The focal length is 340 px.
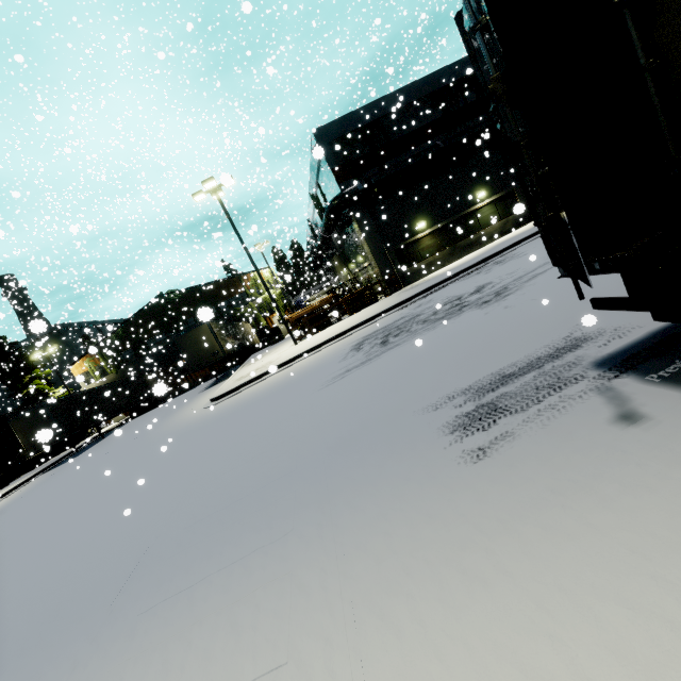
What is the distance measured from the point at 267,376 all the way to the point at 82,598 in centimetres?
1076

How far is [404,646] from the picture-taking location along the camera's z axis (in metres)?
2.09

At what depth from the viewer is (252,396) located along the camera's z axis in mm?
12711

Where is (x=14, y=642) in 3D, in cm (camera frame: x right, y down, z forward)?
(-418, 387, 436)

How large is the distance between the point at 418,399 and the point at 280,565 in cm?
302

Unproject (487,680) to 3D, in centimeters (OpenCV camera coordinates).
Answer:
(76, 175, 175)

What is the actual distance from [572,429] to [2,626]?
7989 mm

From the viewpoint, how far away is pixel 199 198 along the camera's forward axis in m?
18.8

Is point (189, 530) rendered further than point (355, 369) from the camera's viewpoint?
No

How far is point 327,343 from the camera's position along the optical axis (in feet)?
51.4

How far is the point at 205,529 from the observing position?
15.5ft

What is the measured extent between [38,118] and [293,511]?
12.9m

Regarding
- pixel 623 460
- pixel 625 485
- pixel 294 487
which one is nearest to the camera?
pixel 625 485

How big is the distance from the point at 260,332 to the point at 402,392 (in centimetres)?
2744

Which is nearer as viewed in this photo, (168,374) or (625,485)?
(625,485)

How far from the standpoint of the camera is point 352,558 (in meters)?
2.96

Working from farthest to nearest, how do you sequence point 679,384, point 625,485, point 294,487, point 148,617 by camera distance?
point 294,487 → point 148,617 → point 679,384 → point 625,485

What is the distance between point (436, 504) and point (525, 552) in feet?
2.89

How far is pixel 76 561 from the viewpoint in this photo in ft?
19.4

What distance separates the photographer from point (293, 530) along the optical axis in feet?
12.2

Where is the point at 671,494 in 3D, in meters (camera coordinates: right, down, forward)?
(2.12, 0.99, 2.18)

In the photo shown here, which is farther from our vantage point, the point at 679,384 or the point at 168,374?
the point at 168,374

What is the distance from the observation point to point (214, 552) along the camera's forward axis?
407 centimetres
